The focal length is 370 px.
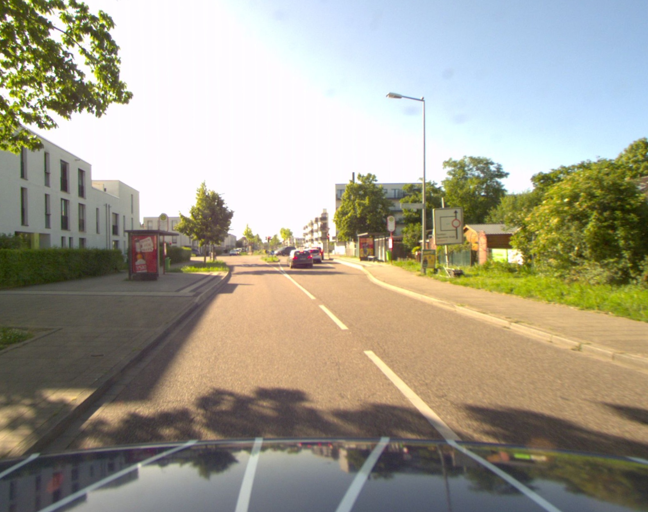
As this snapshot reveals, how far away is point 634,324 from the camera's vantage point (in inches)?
318

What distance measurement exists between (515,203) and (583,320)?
111 ft

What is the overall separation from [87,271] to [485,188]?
47319 mm

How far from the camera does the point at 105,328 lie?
681cm

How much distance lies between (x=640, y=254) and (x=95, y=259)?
69.7ft

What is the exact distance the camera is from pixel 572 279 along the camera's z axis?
1297 centimetres

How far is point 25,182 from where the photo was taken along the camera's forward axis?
19.8 m

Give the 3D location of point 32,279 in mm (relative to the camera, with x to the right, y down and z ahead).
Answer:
(-11263, 913, 12590)

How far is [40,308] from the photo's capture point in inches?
332

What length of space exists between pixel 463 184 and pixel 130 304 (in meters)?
51.5

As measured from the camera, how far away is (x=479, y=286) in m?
13.9

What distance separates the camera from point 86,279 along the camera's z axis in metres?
16.7

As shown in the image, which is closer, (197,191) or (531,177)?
(197,191)

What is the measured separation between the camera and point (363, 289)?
14.7 meters

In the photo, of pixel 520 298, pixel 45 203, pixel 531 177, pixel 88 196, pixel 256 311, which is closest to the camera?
pixel 256 311

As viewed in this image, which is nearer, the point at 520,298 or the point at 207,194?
the point at 520,298

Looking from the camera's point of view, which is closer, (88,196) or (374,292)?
(374,292)

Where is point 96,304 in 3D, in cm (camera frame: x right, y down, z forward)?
(-630, 135, 930)

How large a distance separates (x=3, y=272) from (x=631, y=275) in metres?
19.1

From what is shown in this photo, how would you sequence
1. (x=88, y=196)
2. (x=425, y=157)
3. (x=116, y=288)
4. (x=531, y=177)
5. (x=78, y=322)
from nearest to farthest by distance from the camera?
(x=78, y=322) < (x=116, y=288) < (x=425, y=157) < (x=88, y=196) < (x=531, y=177)

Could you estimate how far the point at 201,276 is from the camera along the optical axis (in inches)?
803

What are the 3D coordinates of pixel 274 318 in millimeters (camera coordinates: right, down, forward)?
(-1276, 1488, 8868)

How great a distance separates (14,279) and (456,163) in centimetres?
5215
